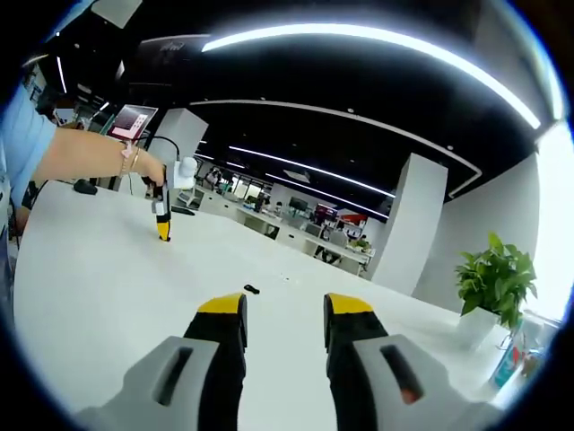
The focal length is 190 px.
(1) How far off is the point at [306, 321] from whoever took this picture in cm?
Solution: Around 30.9 cm
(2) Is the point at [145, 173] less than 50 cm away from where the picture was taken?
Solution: Yes
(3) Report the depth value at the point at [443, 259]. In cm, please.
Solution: Around 201.9 cm
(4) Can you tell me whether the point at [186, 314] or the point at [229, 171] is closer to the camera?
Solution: The point at [186, 314]
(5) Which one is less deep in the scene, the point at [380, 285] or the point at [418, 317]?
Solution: The point at [418, 317]
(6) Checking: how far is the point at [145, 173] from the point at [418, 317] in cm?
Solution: Around 92.0 cm
